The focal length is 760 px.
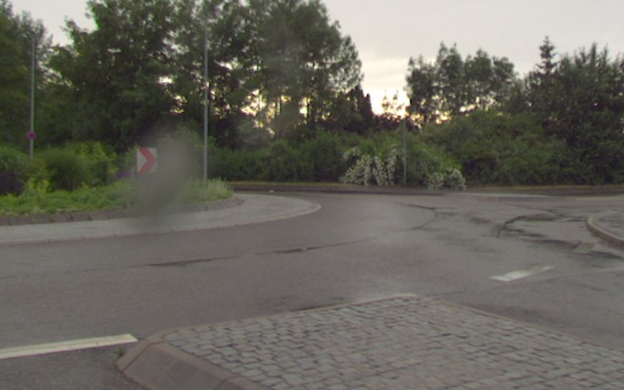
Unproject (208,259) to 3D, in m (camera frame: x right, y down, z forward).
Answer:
(-1.38, 0.84, 10.55)

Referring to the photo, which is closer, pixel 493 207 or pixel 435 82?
pixel 493 207

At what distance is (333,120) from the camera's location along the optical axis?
4318 centimetres

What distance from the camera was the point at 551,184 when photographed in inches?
1538

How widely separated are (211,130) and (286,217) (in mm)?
26071

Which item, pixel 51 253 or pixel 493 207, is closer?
pixel 51 253

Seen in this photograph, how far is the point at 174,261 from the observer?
1029cm

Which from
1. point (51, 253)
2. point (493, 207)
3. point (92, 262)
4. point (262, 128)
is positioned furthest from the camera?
point (262, 128)

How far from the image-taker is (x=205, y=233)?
13338 millimetres

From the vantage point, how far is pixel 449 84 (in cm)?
5147

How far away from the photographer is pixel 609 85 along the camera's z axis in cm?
4109

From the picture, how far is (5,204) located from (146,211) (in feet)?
8.35

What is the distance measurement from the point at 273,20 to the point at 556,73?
16943 mm

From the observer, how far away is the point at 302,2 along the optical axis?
1766 inches

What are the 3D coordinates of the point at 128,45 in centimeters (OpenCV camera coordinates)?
(-1011, -811, 4307)

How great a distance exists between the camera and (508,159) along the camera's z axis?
128ft

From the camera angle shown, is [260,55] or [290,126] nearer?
[290,126]

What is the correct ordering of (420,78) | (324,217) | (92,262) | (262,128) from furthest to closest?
(420,78) → (262,128) → (324,217) → (92,262)

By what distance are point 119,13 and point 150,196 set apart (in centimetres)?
2983

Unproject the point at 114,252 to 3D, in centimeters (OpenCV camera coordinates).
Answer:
(-277, 77, 1117)

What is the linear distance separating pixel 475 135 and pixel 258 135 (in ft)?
39.0

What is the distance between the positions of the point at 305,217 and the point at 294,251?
5.41 metres

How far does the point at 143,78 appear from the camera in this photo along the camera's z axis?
4301cm
